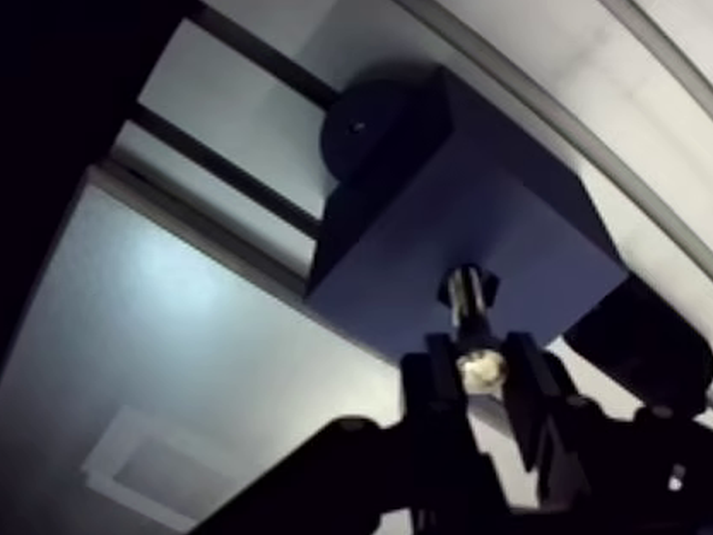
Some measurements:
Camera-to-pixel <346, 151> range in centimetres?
24.3 centimeters.
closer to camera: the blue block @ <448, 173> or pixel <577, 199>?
The blue block @ <448, 173>.
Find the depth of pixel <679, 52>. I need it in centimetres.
22.6 centimeters.
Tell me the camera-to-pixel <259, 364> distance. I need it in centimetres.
30.5 centimeters.
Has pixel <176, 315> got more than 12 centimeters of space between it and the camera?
Yep.
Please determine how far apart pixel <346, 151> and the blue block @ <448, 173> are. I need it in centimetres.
7.0 centimeters.
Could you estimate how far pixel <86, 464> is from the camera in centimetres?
35.6 centimeters.
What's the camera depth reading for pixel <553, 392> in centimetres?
14.2 centimeters.
